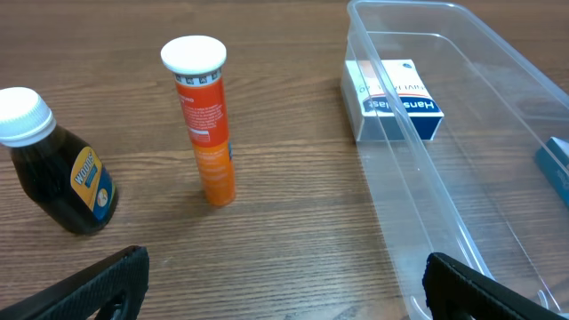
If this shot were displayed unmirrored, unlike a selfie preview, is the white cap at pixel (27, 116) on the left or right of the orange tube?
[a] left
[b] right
[a] left
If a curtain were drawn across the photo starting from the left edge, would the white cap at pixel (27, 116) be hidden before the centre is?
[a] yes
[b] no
[a] yes
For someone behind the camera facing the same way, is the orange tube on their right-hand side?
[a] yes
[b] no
[b] no
